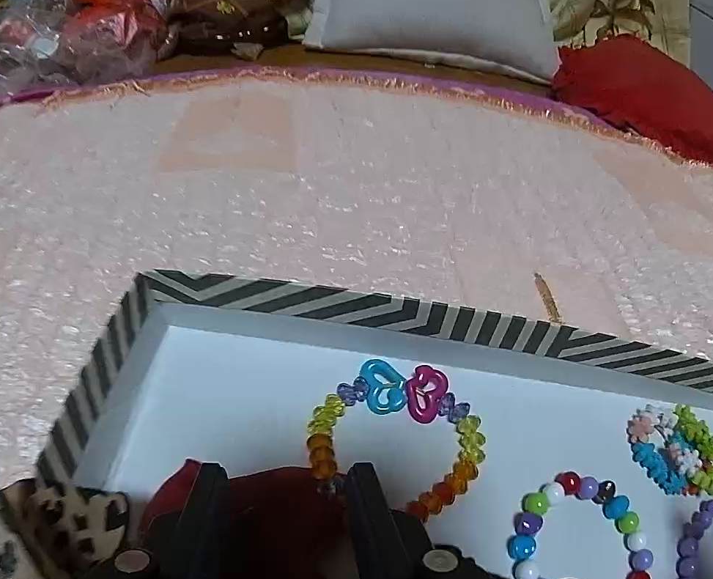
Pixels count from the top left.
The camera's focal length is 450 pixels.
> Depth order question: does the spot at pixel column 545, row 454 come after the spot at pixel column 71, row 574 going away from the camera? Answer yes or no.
yes
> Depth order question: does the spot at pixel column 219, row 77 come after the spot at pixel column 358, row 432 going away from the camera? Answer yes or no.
yes
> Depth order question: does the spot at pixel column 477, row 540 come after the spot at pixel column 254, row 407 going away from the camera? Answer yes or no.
no
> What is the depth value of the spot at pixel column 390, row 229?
262 millimetres
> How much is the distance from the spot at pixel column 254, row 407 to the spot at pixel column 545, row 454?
123 millimetres
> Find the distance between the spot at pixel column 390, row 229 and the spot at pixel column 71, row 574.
230 millimetres
